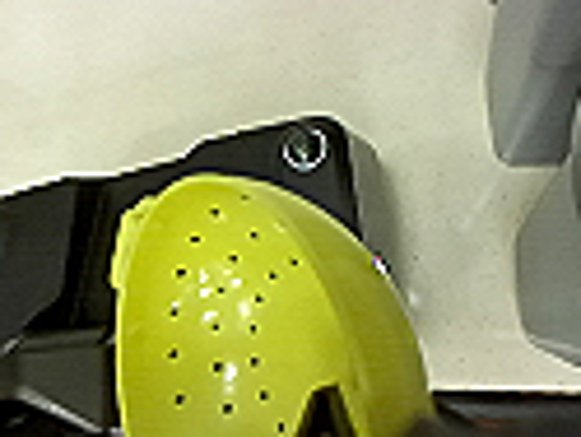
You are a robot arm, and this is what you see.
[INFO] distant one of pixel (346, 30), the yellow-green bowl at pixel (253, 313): Pixel (346, 30).
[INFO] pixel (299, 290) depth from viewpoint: 18.4 centimetres.
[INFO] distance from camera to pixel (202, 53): 99.3 centimetres.
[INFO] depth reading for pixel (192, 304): 20.4 centimetres.
